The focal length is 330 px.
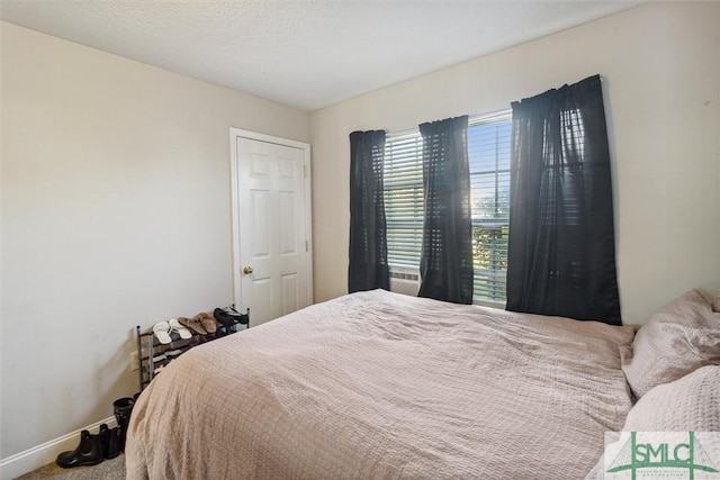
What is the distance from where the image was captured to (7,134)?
1822 millimetres

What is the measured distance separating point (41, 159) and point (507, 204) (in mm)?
2946

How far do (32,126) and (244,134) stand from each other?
1374mm

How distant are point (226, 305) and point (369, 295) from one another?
4.18 ft

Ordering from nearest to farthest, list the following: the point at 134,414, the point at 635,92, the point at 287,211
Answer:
1. the point at 134,414
2. the point at 635,92
3. the point at 287,211

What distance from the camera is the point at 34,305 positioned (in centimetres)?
192

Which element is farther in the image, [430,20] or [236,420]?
[430,20]

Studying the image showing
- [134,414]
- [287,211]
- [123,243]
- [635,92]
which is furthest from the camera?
[287,211]

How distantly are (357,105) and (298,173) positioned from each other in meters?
0.89

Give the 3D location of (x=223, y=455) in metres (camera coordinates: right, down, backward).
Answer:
(-0.46, 0.73, -1.11)

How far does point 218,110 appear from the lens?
9.09 ft

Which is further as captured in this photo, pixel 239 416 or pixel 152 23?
pixel 152 23

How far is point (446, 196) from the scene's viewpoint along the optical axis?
8.39ft

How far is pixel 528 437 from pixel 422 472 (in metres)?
0.33

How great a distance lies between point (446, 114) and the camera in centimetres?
258

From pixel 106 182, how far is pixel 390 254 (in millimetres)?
2188

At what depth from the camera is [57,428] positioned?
6.59ft

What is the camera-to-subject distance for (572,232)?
6.57ft

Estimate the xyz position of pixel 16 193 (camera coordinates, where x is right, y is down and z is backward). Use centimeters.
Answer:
(-193, -26, -185)

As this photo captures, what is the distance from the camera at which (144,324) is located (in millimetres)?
2363

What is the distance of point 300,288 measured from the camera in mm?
3459

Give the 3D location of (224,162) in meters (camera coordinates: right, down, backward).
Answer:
(-1.15, -0.66, -2.80)

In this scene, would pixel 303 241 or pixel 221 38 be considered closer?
pixel 221 38
